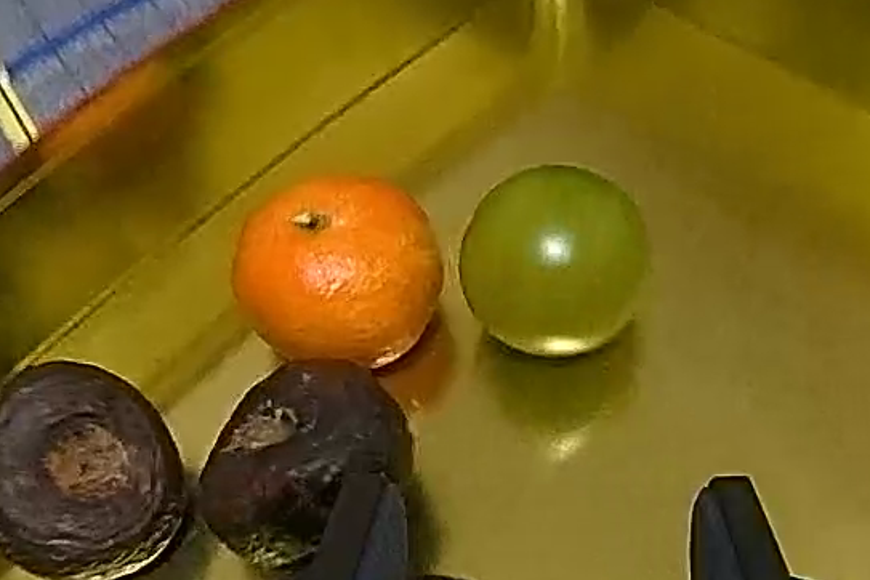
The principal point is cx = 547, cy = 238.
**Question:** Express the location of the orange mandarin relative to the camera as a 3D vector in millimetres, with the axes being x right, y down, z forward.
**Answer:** (-37, 4, 176)

